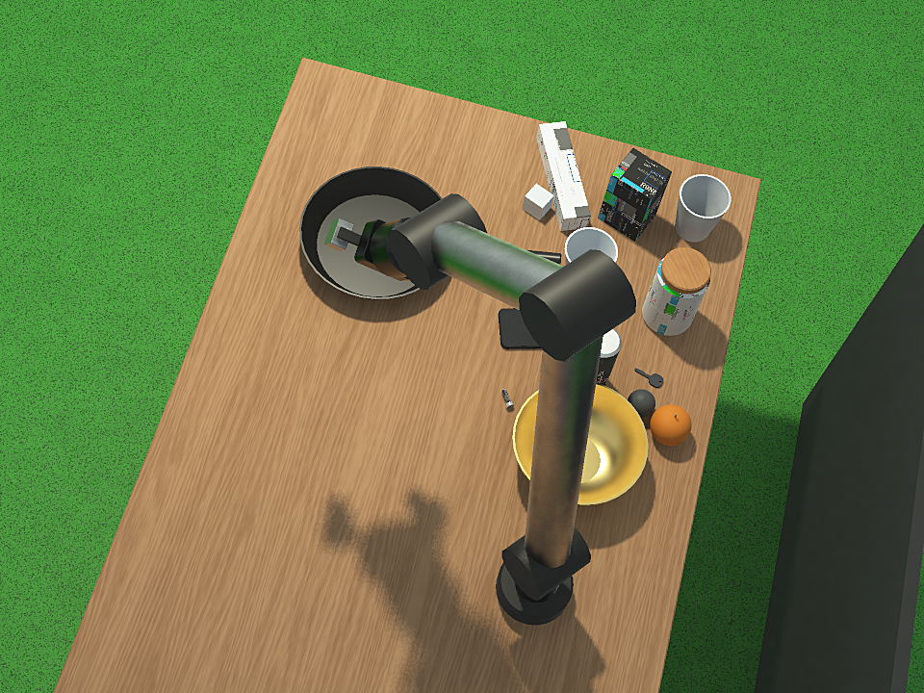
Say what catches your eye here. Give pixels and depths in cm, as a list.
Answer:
- box [634, 193]: 235.2 cm
- cup [701, 206]: 246.5 cm

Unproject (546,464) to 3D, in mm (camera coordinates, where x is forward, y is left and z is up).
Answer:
(1779, -98, -137)

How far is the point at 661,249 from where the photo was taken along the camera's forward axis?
8.028 feet

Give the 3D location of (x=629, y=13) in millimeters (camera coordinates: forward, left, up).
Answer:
(3593, -394, 781)

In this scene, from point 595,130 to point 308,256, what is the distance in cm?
126.6

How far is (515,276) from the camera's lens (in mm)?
1599

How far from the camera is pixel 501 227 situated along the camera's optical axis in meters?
2.439

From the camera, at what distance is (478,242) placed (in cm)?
168.5

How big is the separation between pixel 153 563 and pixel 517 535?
515 mm

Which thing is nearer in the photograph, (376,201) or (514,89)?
(376,201)

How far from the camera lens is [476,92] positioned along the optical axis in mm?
3448

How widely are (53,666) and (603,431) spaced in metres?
1.166

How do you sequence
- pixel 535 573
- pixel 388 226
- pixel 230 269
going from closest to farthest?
pixel 388 226 → pixel 535 573 → pixel 230 269

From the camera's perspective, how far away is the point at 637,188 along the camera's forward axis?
2344 millimetres

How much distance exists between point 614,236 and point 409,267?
731mm

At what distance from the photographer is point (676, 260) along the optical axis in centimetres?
226.9

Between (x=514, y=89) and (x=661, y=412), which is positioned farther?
(x=514, y=89)

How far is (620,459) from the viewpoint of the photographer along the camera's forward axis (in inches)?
88.69
